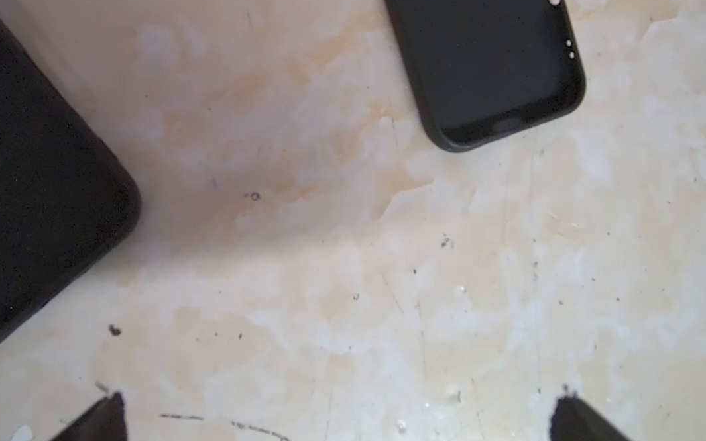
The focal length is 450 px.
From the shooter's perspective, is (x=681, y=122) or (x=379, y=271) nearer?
(x=379, y=271)

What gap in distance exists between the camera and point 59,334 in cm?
14.6

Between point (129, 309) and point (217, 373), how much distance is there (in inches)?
1.42

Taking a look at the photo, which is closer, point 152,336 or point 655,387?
point 152,336

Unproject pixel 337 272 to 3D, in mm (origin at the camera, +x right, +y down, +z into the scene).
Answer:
(-6, 17, 171)

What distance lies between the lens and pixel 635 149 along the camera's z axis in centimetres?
20.7

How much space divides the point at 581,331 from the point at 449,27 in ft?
0.435

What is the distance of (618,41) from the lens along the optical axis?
8.01 inches

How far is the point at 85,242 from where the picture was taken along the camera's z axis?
5.68 inches

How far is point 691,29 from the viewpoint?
21.5 cm

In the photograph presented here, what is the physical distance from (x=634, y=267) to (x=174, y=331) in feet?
0.637

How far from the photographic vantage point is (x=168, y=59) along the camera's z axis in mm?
151

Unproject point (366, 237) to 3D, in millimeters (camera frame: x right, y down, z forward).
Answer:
(5, 5, 173)

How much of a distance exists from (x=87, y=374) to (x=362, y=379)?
0.308ft

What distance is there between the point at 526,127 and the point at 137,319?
16.1 centimetres

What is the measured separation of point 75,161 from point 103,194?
0.043 feet

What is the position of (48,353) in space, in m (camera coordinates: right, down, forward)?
(-0.098, 0.039, 0.145)

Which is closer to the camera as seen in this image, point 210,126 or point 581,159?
point 210,126

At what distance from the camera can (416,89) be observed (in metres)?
0.172

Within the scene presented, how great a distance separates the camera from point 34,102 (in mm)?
138

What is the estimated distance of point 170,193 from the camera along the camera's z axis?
0.153 m
